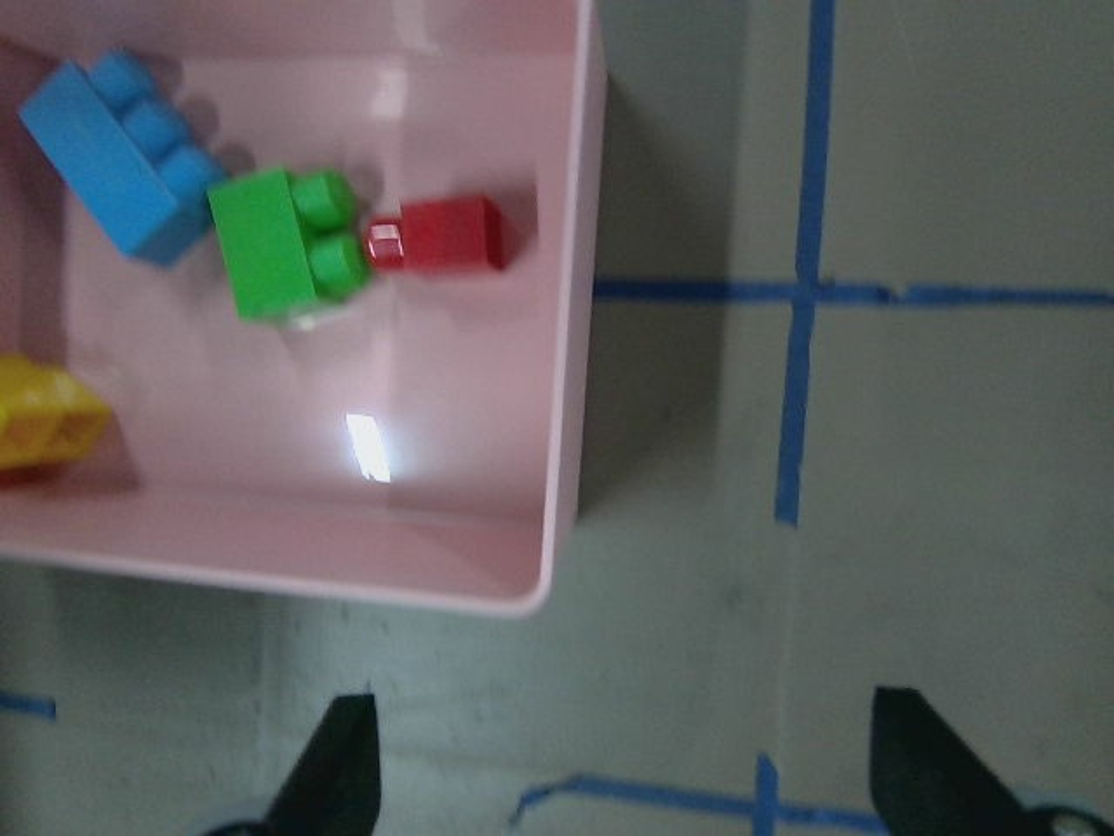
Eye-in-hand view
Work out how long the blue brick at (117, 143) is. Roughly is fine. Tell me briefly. Looks like 0.10 metres.
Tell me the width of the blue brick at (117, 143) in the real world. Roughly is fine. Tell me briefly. Just about 0.06 metres.
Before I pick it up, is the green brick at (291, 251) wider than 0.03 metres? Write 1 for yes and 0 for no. 1
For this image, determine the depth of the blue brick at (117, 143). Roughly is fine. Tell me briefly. It's 0.37 metres away.
